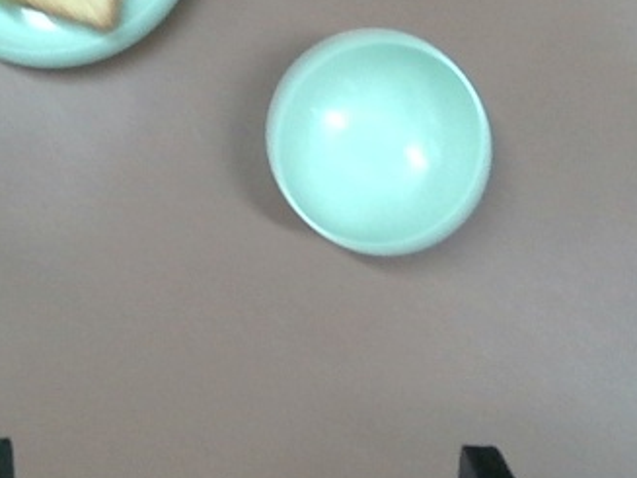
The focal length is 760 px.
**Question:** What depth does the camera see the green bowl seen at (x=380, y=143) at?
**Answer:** 51.0 cm

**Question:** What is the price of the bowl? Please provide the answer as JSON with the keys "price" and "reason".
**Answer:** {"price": null, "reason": "The price cannot be determined from the photograph."}

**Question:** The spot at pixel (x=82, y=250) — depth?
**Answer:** 50.2 cm

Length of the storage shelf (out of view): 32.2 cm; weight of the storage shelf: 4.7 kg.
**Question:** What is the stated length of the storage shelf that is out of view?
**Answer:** 32.2 cm

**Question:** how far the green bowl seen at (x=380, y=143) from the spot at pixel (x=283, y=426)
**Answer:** 20.0 cm

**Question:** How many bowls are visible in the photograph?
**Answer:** One bowl

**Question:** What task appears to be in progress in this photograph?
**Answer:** Possibly handling tableware or food with a gripper

